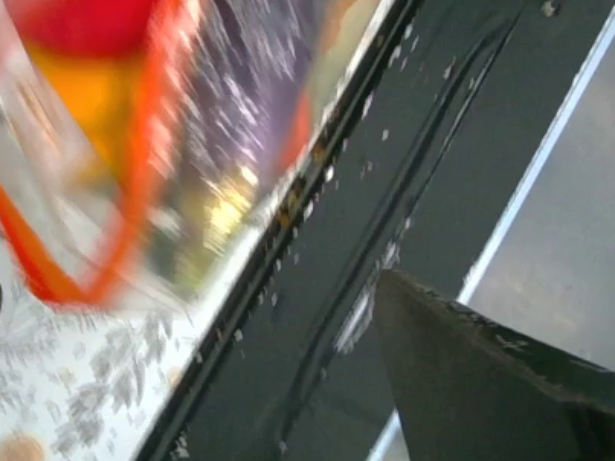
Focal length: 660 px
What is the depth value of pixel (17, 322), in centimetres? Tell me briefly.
The z-distance from the camera to pixel (17, 322) is 35.9cm.
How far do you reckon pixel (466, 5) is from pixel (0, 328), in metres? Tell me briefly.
The direct distance between pixel (466, 5) and pixel (0, 328) works out to 0.345m.
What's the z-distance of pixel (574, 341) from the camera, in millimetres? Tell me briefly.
In camera coordinates, pixel (574, 341) has a depth of 490mm.
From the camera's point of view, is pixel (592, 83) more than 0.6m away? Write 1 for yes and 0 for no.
0
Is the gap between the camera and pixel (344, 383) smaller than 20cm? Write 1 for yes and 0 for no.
0
